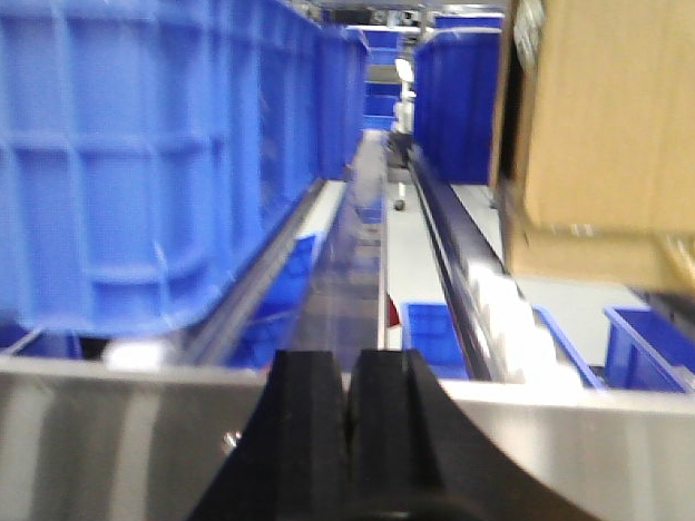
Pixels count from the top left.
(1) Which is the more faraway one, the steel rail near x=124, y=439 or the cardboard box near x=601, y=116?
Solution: The cardboard box
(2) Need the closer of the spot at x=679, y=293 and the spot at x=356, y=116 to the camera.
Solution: The spot at x=679, y=293
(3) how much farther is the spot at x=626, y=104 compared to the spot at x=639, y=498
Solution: 8.9 cm
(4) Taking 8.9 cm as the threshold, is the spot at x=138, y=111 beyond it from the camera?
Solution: Yes
